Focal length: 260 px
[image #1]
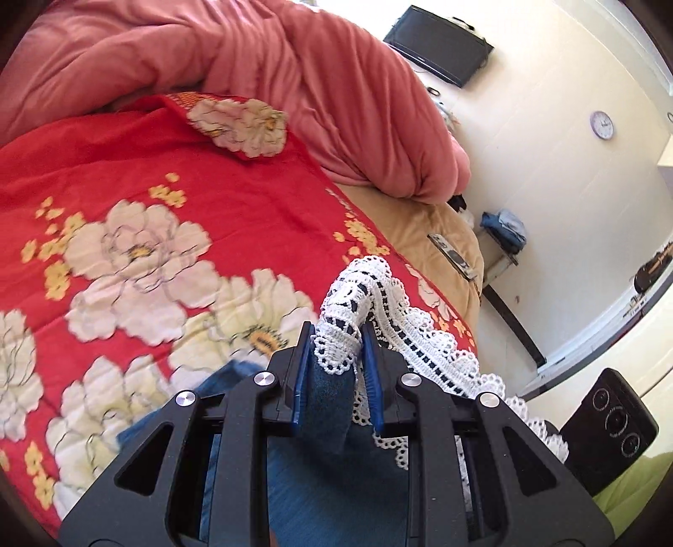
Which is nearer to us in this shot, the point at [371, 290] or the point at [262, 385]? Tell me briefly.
That would be the point at [262, 385].
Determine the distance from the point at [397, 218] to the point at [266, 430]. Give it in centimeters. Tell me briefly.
It comes to 54.7cm.
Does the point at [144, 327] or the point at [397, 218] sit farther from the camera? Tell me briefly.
My answer is the point at [397, 218].
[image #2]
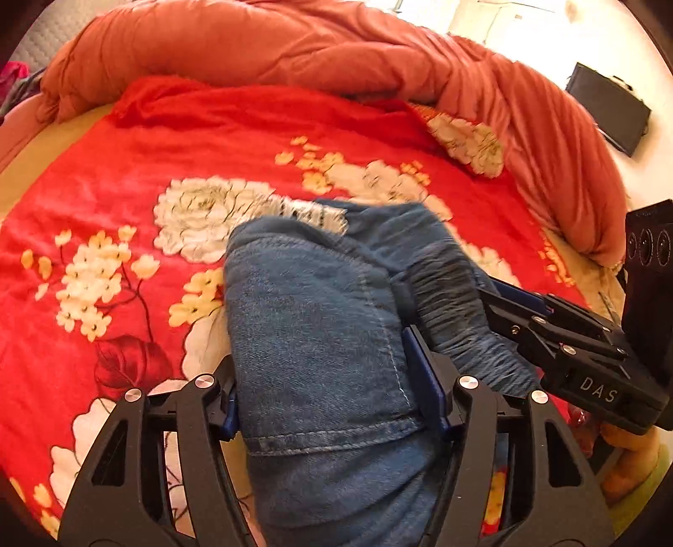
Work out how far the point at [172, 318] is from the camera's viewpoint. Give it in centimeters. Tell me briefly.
The point at [172, 318] sits about 12.8cm away.
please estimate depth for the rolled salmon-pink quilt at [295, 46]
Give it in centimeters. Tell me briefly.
Looks like 32.4cm.
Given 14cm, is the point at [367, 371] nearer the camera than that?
Yes.
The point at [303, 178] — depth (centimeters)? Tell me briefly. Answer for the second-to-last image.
41.8cm from the camera.
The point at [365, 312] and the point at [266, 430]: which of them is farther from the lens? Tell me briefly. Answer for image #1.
the point at [365, 312]
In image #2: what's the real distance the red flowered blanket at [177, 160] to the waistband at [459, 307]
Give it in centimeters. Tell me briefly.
Roughly 29.1cm in a straight line.
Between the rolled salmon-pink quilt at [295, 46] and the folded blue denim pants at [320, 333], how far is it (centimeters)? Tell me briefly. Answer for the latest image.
Looks like 47.5cm.
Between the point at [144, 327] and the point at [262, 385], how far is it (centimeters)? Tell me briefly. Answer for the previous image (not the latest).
It comes to 15.6cm.
